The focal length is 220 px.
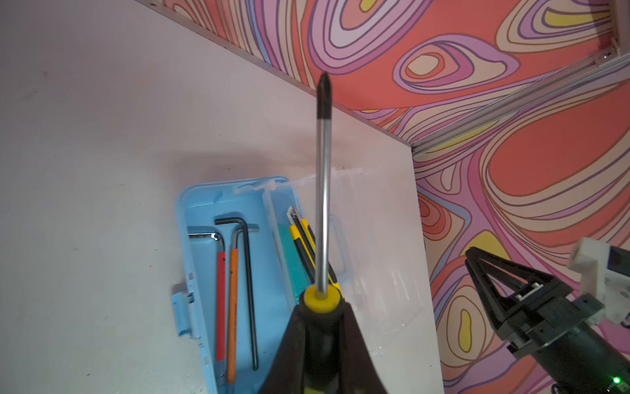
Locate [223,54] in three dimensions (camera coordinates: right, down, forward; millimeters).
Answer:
(-176, -241, 410)

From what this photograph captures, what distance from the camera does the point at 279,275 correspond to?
1.199 ft

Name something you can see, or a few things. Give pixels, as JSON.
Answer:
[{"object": "long steel-shafted screwdriver", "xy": [322, 187]}]

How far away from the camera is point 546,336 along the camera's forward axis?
0.194 m

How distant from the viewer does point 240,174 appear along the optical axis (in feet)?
1.218

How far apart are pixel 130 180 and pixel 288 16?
0.367 meters

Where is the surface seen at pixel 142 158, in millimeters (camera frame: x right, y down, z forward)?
(-236, -45, 297)

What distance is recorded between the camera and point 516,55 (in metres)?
0.480

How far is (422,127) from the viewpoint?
70.2 cm

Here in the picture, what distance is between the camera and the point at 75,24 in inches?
11.47

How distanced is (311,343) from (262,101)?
0.430m

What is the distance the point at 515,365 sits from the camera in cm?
48.8

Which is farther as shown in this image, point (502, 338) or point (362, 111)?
point (362, 111)

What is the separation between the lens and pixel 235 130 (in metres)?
0.386

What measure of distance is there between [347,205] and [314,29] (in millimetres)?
341

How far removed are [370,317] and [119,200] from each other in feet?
1.521

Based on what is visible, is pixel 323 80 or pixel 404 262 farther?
pixel 404 262

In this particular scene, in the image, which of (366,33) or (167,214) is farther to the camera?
(366,33)
